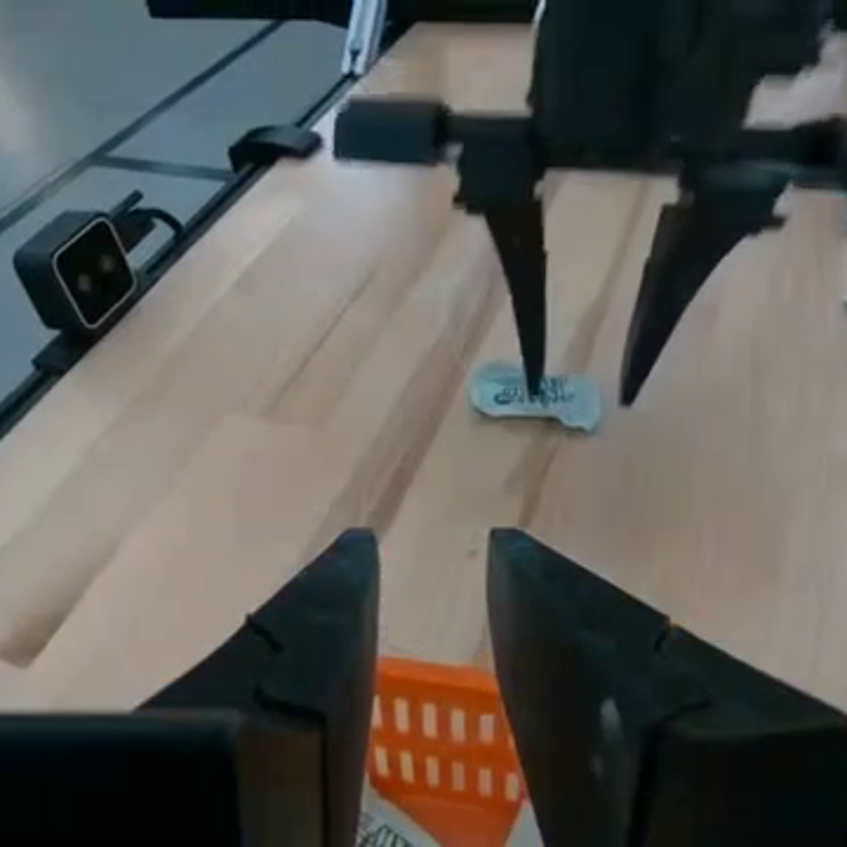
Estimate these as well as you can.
Gripper-view vertical move to the orange tray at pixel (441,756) ... down
the orange tray horizontal side vs hand ... right
